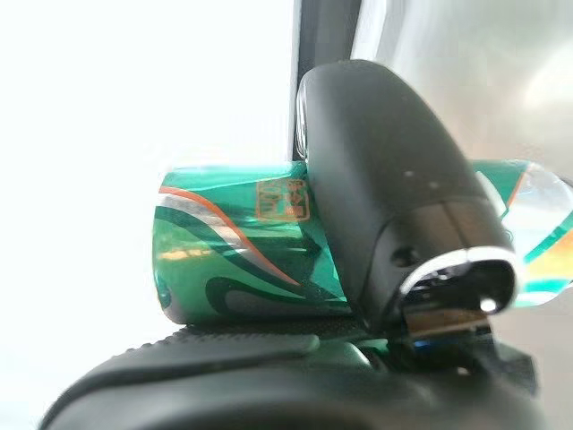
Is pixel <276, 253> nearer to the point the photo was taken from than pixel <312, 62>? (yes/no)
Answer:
Yes.
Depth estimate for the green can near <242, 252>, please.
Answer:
3 inches.
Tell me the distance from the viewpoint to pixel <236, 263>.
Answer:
3 inches.
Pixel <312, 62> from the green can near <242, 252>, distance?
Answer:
11 inches.
